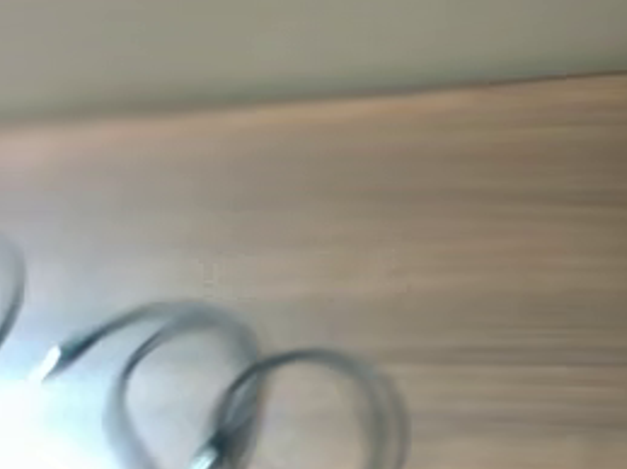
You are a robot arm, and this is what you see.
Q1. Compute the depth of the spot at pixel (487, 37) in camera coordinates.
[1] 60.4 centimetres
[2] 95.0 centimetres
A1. [1]

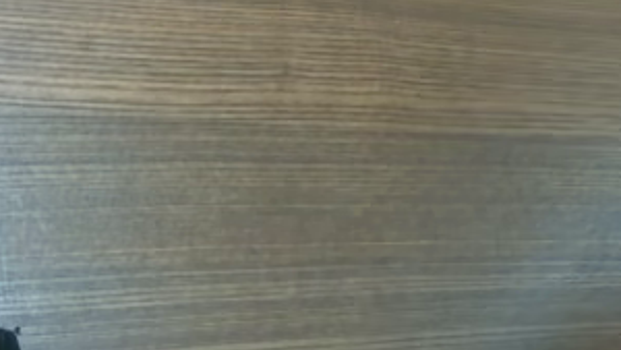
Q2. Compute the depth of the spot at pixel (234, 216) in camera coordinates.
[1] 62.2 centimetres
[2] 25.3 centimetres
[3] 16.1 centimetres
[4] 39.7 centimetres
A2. [2]

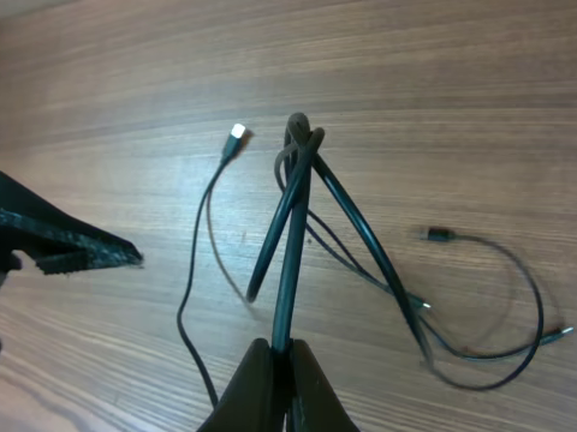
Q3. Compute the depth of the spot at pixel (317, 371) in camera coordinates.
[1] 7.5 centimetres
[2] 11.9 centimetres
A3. [1]

